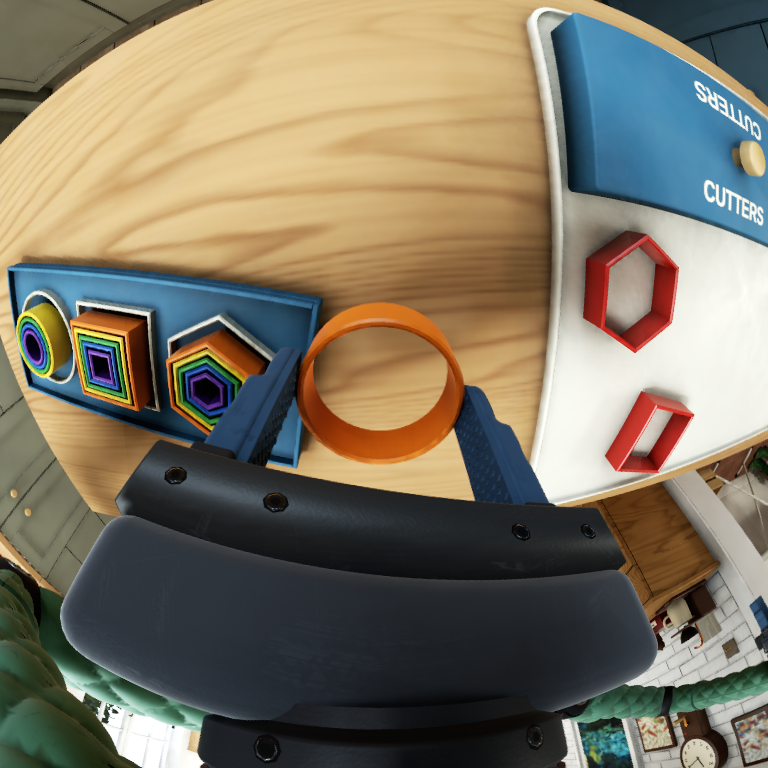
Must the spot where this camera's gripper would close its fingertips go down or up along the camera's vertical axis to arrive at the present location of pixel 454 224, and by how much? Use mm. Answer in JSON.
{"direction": "up", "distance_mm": 100}

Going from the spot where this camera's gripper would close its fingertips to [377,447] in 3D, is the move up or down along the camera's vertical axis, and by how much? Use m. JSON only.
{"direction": "down", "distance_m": 0.031}

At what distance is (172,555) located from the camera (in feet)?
0.13

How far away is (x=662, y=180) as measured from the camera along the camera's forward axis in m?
0.13

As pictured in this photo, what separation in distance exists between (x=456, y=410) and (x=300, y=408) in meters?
0.07

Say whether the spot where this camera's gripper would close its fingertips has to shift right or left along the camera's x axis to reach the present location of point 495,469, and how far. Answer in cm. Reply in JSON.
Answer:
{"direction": "right", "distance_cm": 3.9}

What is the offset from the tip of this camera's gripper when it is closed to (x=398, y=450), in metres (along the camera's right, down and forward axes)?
(0.009, 0.032, 0.011)

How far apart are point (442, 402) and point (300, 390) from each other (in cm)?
7.0

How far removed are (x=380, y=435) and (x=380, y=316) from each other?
0.238 feet

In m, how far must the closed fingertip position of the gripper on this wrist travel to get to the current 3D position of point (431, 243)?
0.10

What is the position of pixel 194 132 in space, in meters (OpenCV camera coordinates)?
(-0.125, -0.165, 0.149)

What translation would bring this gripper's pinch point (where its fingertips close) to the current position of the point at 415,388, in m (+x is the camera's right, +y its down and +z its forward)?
(0.025, 0.002, 0.091)

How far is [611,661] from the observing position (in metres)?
0.03

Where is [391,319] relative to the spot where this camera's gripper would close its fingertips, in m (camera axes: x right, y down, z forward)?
(0.004, -0.026, -0.027)

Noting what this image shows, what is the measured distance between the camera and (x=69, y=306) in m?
0.19

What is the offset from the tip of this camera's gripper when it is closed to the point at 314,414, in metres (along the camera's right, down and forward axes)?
(-0.032, 0.014, 0.003)

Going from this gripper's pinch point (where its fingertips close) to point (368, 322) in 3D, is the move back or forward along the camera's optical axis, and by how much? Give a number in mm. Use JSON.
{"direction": "back", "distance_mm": 27}

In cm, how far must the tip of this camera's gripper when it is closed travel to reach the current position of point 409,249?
9.7

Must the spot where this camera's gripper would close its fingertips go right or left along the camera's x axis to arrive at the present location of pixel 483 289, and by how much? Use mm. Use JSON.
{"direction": "right", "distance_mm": 68}

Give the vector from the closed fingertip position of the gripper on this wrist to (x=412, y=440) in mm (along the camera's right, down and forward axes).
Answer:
(16, 28, 13)
